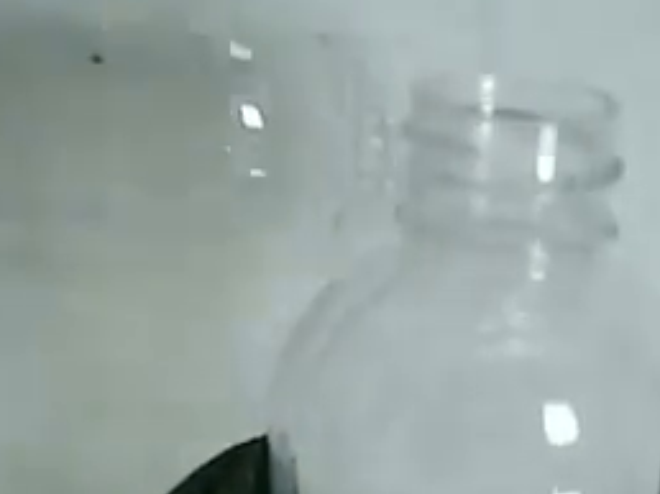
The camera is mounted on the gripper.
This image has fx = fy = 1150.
**i need the depth for the surface at x=420, y=226
Don't use digits.**
nineteen centimetres

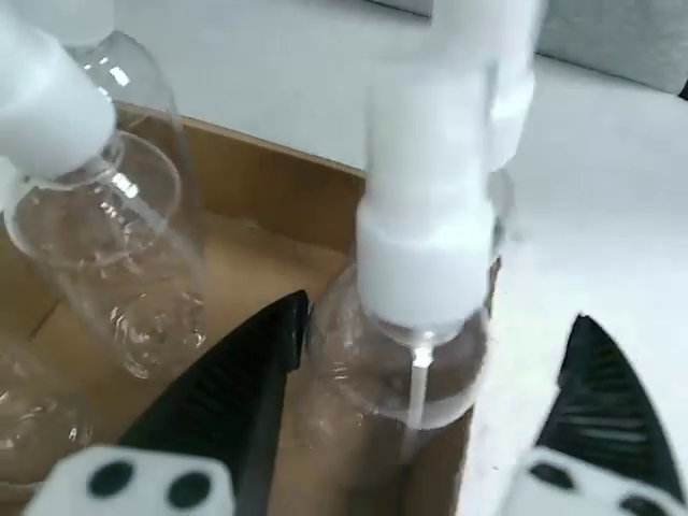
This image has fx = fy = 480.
**i need the depth for the surface at x=397, y=384
Don't use digits.**
ten centimetres

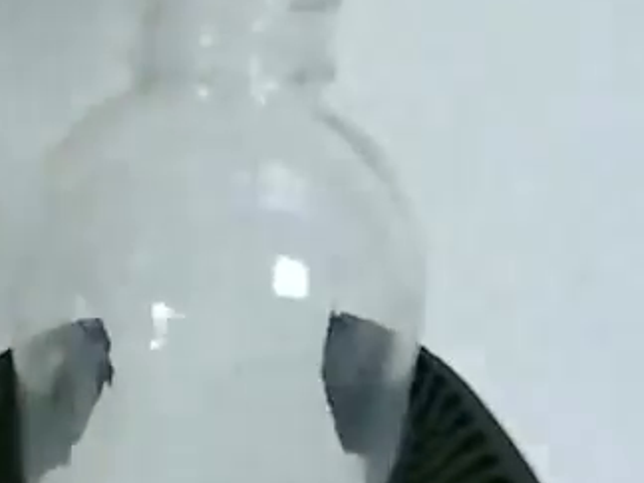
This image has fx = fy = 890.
**i need the depth for the surface at x=360, y=4
Don't use digits.**
eighteen centimetres

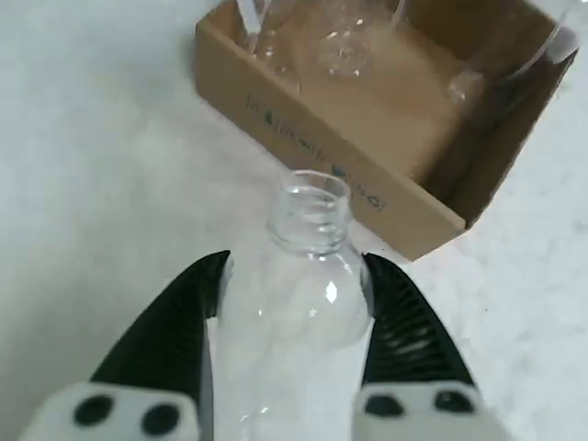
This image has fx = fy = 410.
**i need the depth for the surface at x=479, y=16
Don't use digits.**
twenty-six centimetres

